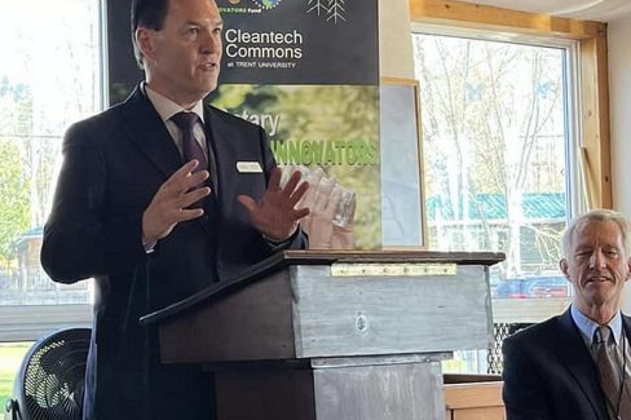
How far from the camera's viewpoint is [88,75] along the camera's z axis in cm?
374

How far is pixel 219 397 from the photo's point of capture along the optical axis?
1.46m

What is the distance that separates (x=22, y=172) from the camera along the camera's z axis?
363 centimetres

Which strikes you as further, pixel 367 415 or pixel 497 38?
pixel 497 38

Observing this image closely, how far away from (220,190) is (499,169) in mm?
3068

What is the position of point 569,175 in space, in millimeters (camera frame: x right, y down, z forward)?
(1117, -154, 4908)

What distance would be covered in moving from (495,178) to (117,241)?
10.5 feet

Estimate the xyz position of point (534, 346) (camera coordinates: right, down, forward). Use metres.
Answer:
(0.56, 0.35, 2.82)

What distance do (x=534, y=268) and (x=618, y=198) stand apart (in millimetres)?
510

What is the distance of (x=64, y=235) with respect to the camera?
5.51ft

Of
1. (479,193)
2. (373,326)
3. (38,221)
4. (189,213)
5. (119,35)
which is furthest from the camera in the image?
(479,193)

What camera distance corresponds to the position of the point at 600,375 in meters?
2.82

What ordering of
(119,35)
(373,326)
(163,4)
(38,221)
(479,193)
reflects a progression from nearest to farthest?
(373,326), (163,4), (119,35), (38,221), (479,193)

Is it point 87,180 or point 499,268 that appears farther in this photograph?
point 499,268

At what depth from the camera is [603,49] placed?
16.1 ft

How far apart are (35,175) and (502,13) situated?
2093mm

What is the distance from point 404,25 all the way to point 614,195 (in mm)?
1490

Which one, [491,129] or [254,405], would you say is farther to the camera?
[491,129]

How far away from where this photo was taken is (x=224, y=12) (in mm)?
3241

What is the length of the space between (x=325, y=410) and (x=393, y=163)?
8.73ft

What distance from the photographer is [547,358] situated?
2.79 meters

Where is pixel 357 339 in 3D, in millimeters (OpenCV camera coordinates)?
(49, 150, 1297)

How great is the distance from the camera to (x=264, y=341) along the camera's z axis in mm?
1311
